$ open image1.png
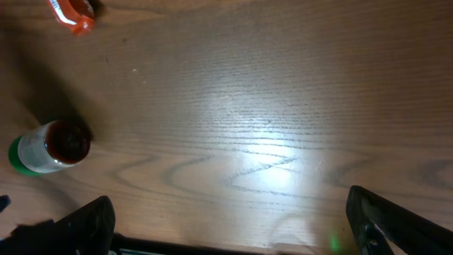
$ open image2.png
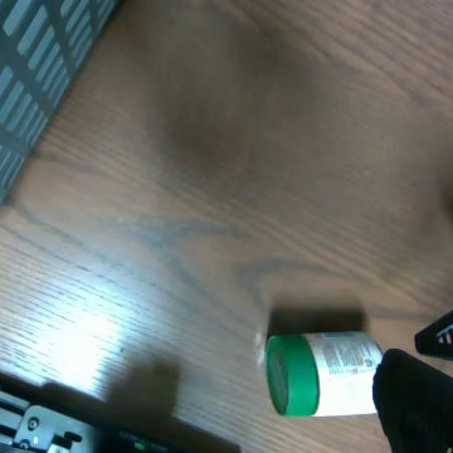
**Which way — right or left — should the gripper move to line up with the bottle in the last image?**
right

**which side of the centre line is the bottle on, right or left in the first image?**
left

